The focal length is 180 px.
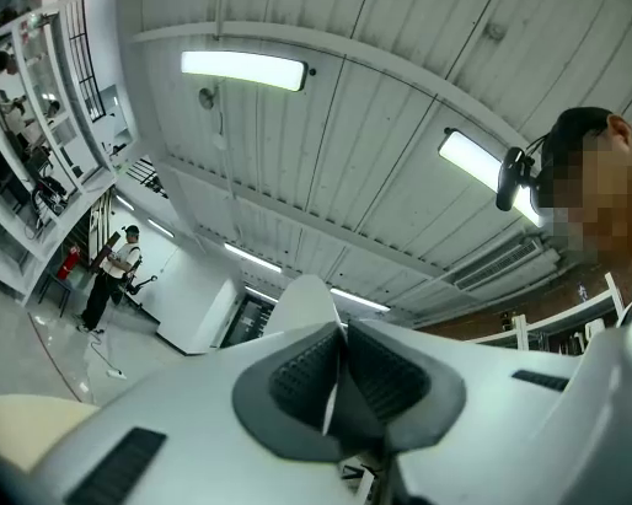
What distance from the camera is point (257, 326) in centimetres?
661.7

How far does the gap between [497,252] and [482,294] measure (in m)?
0.887

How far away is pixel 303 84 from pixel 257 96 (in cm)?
78.9

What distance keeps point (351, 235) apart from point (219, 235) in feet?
11.289

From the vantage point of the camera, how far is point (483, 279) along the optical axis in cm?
195.0

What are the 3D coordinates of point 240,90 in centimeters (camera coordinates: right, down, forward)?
(-80.8, -155.7, 141.3)

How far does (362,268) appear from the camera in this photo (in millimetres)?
3343

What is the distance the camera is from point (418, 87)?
92.2 cm

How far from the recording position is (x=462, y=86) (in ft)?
2.496

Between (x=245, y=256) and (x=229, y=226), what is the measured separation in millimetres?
819

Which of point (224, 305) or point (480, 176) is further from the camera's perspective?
point (224, 305)

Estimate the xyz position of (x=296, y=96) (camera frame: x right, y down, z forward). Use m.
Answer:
(-0.210, -1.349, 1.317)

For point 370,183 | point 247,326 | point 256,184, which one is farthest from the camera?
point 247,326

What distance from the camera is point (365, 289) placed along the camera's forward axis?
13.342 feet

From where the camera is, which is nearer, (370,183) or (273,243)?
(370,183)

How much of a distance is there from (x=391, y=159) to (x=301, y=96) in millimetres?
993

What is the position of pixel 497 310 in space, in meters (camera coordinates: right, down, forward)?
(2.981, 1.087, 2.258)

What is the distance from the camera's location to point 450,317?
320.7cm

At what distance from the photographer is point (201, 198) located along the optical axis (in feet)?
11.004

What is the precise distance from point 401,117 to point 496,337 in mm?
2617

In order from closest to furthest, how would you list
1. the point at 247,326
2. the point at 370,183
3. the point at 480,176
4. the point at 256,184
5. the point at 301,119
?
the point at 480,176 < the point at 301,119 < the point at 370,183 < the point at 256,184 < the point at 247,326

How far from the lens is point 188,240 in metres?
5.108

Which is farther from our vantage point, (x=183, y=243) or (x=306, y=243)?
(x=183, y=243)
